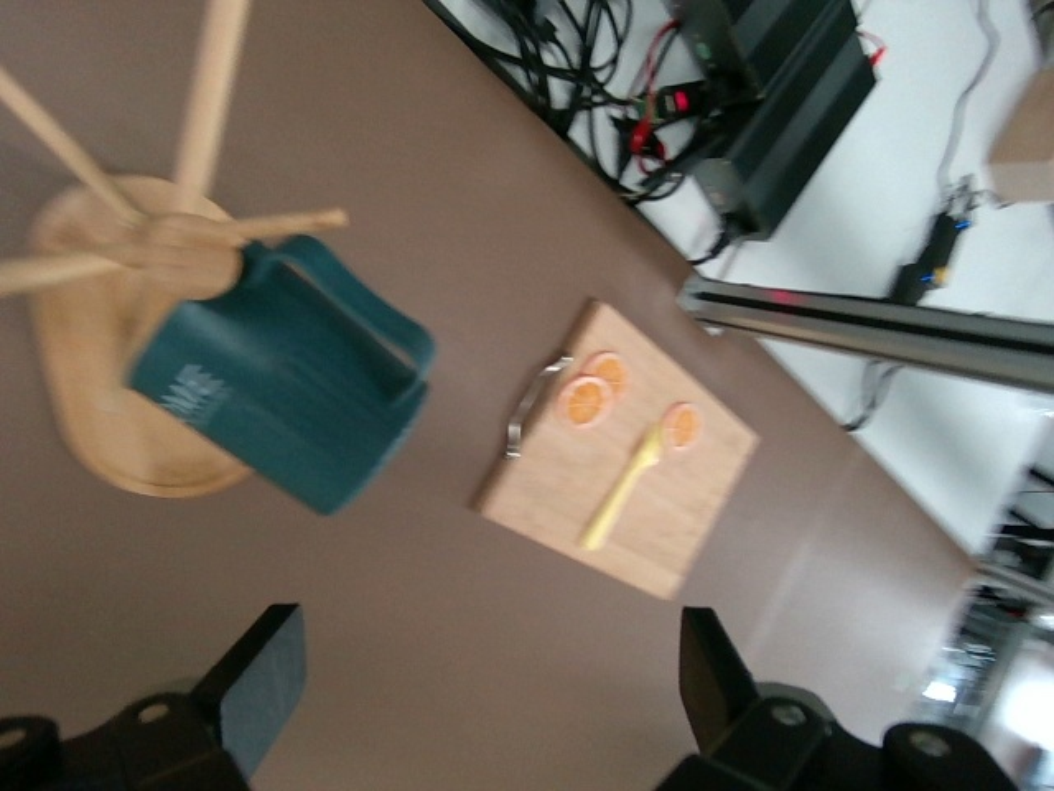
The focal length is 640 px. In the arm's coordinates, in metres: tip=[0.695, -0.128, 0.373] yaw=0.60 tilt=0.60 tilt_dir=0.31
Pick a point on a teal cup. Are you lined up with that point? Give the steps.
Teal cup: pixel (293, 369)
Going straight down, the gripper lands at: (347, 495)
Offset right in the picture ~ -0.015 m
Offset up in the picture ~ 0.055 m
Picture right, in the arm's axes = (cos(yaw), sin(yaw)) = (cos(0.60), sin(0.60)) = (0.825, 0.565)
Picture up, in the arm's axes = (-sin(yaw), cos(yaw)) = (-0.565, 0.825)
Move = offset right * picture right + offset up * picture up = -0.015 * (0.825, 0.565) + 0.055 * (-0.565, 0.825) = (-0.043, 0.037) m
New position = tip + move = (0.695, -0.128) + (-0.043, 0.037) = (0.652, -0.091) m
Distance to move = sqrt((-0.043)**2 + 0.037**2) = 0.057 m
Lined up (within 0.02 m)? 0.057 >= 0.02, so no
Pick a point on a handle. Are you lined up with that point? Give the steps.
Handle: pixel (305, 254)
Going straight down, the gripper lands at: (347, 495)
Offset right in the picture ~ -0.007 m
Offset up in the picture ~ 0.097 m
Picture right, in the arm's axes = (cos(yaw), sin(yaw)) = (cos(0.60), sin(0.60)) = (0.825, 0.565)
Picture up, in the arm's axes = (-sin(yaw), cos(yaw)) = (-0.565, 0.825)
Move = offset right * picture right + offset up * picture up = -0.007 * (0.825, 0.565) + 0.097 * (-0.565, 0.825) = (-0.061, 0.076) m
New position = tip + move = (0.695, -0.128) + (-0.061, 0.076) = (0.634, -0.052) m
Distance to move = sqrt((-0.061)**2 + 0.076**2) = 0.097 m
Lined up (within 0.02 m)? 0.097 >= 0.02, so no
